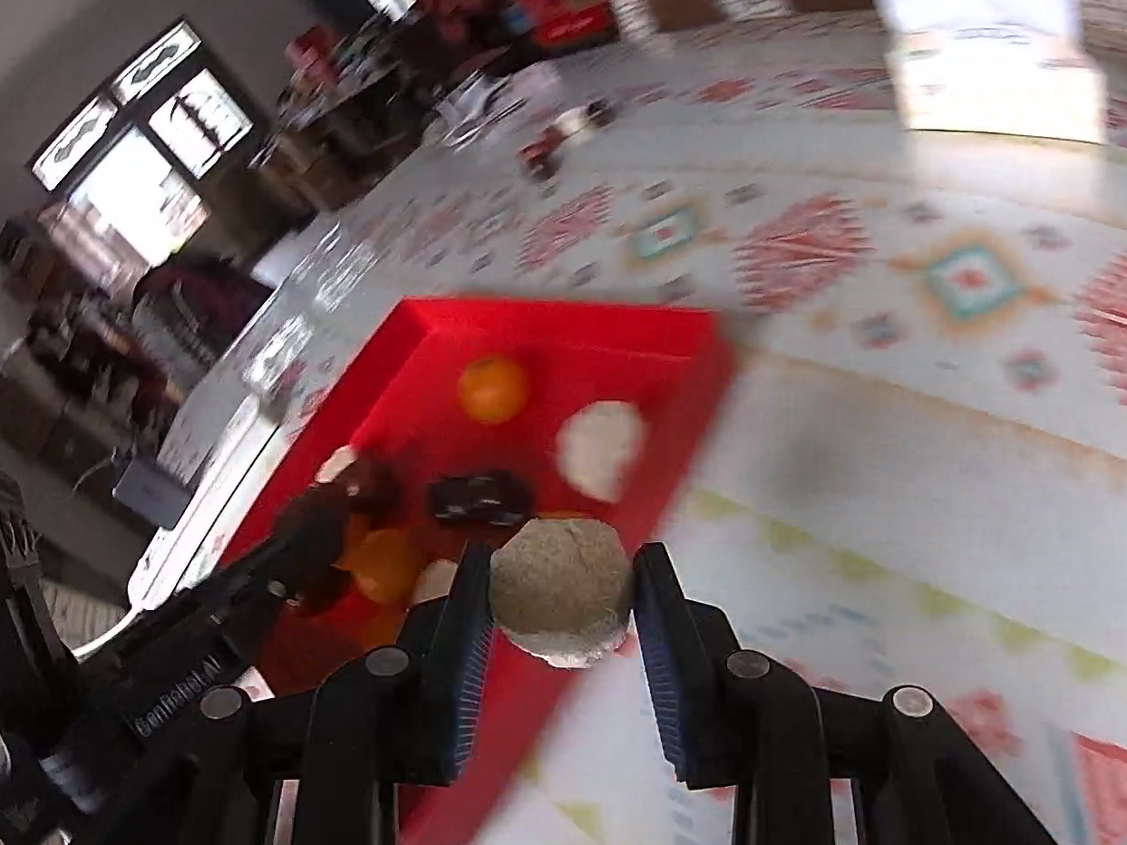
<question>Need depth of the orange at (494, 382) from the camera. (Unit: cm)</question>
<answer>26 cm</answer>
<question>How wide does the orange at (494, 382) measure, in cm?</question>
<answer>3 cm</answer>
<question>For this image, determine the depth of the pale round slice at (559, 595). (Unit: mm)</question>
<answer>100 mm</answer>
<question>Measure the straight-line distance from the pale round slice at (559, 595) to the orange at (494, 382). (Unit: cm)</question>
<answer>17 cm</answer>
